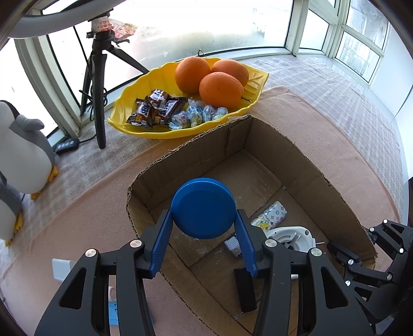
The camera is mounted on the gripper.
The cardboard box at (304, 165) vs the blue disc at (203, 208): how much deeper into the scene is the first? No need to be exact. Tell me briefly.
Just about 4 centimeters.

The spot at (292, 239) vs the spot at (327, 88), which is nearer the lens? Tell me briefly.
That would be the spot at (292, 239).

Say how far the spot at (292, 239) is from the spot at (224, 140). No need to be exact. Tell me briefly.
I'd say 13 centimeters.

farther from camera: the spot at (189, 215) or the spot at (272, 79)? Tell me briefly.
It would be the spot at (272, 79).

